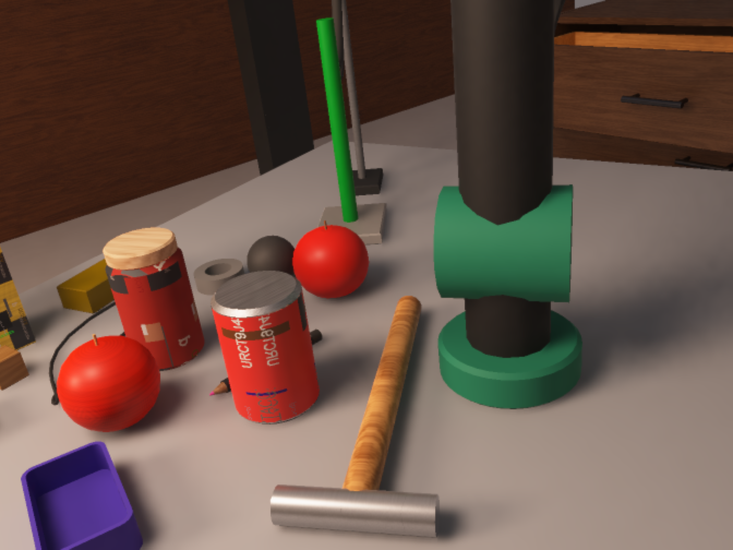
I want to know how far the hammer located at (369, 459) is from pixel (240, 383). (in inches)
5.2 inches.
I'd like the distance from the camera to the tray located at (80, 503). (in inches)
20.2 inches.
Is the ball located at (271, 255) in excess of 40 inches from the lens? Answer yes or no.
No.
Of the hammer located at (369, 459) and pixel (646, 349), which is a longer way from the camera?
Pixel (646, 349).
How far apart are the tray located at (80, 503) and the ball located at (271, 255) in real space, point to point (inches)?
13.3 inches.
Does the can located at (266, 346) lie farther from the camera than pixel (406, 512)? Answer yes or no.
Yes.
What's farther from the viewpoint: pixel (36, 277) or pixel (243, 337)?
Pixel (36, 277).
